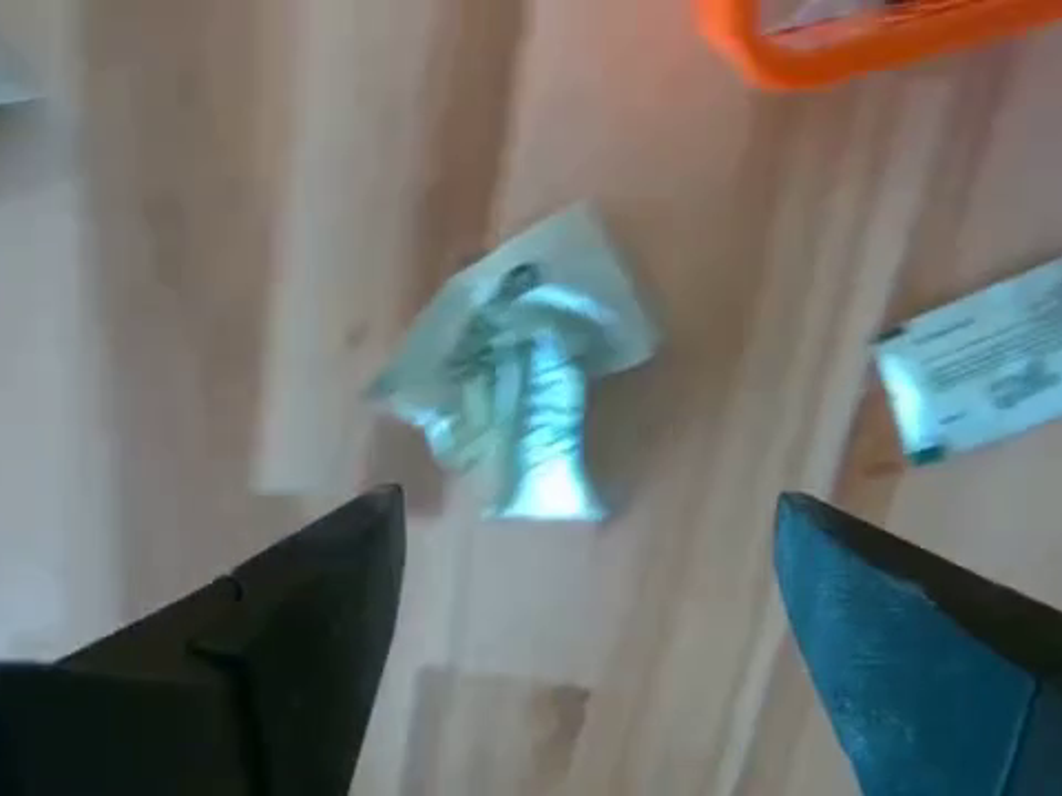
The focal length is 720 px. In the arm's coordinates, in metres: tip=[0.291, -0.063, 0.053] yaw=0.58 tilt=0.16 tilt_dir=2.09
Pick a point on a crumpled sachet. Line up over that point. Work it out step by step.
Crumpled sachet: pixel (514, 379)
Spot straight below the gripper: (579, 444)
Error right in the picture ≈ -0.015 m
Error up in the picture ≈ 0.016 m
Picture right, in the arm's axes = (cos(yaw), sin(yaw)) = (cos(0.58), sin(0.58)) = (0.836, 0.548)
Picture up, in the arm's axes = (-sin(yaw), cos(yaw)) = (-0.548, 0.836)
Move = error right * picture right + error up * picture up = -0.015 * (0.836, 0.548) + 0.016 * (-0.548, 0.836) = (-0.021, 0.005) m
Goal = tip + move = (0.291, -0.063) + (-0.021, 0.005) = (0.270, -0.058) m
Length of the move = sqrt((-0.021)^2 + 0.005^2) = 0.022 m
Lined up already (within 0.02 m)? 0.022 >= 0.02, so no
